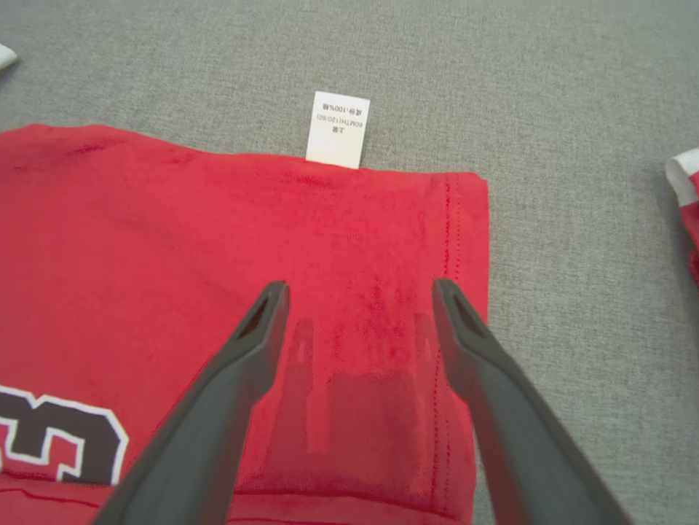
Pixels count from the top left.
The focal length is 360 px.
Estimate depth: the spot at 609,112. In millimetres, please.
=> 201
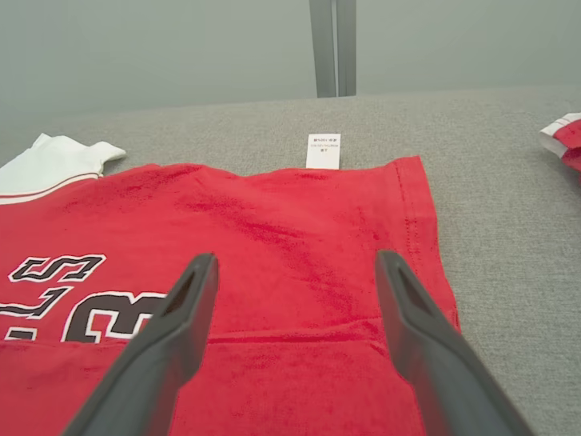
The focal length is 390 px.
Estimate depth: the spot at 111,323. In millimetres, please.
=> 224
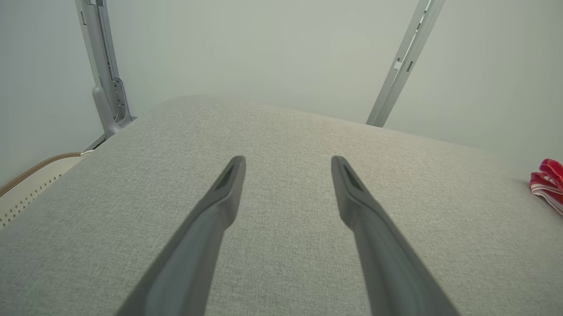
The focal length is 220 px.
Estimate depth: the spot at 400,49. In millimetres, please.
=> 689
